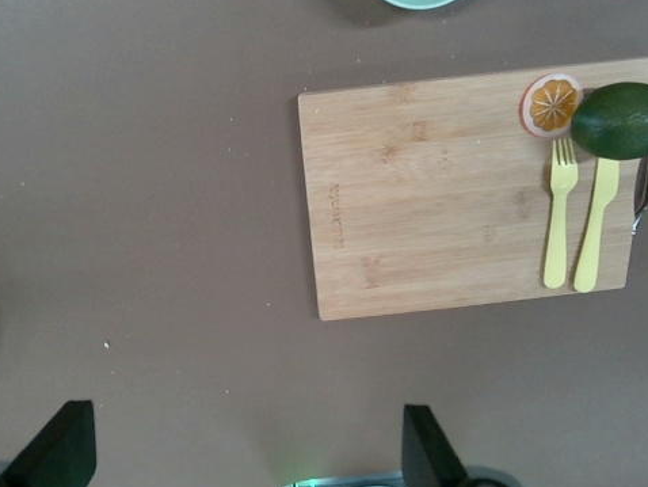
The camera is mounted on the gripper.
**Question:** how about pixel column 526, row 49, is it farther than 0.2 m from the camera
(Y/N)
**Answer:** Y

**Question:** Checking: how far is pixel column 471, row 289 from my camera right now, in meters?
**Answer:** 0.566 m

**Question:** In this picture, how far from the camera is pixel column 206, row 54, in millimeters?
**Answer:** 465 mm

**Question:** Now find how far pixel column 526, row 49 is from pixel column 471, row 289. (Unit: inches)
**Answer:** 9.5 in

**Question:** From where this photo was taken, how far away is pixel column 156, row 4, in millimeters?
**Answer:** 444 mm

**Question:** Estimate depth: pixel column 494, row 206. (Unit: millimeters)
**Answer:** 531 mm

